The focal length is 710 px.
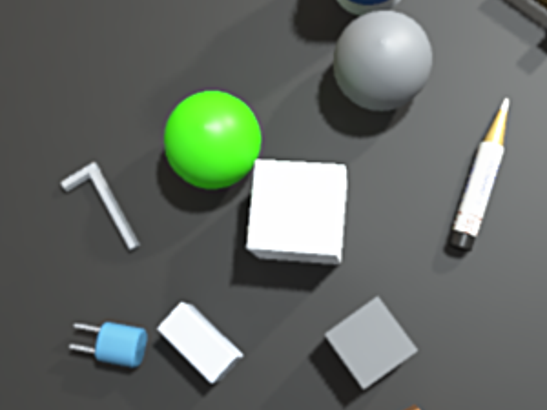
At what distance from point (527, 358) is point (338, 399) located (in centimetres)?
11.0

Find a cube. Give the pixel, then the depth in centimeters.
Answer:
(371, 341), 38.4 centimeters

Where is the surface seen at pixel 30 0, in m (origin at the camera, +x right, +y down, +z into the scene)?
(-0.166, -0.139, 0.487)

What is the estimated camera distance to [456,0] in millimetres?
450

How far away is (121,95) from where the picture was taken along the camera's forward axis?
0.466m

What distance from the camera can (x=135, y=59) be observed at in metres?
0.469

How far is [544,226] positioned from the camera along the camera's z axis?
1.374 ft

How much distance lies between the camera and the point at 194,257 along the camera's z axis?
44.0 cm

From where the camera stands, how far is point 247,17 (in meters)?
0.465

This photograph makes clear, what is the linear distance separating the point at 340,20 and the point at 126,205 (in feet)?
0.587

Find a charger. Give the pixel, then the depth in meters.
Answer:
[117, 343], 0.415 meters

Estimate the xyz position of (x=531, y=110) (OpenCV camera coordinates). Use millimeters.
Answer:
(154, -57, 432)

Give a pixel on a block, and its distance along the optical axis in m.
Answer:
(298, 212), 0.388 m

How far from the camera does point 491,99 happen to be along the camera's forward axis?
43.6 centimetres

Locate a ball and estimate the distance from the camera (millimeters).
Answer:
[212, 139], 394 millimeters

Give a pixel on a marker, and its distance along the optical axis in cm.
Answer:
(478,184), 41.4 cm

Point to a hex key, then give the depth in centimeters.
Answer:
(106,199), 44.7 centimeters

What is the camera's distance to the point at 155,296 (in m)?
0.439
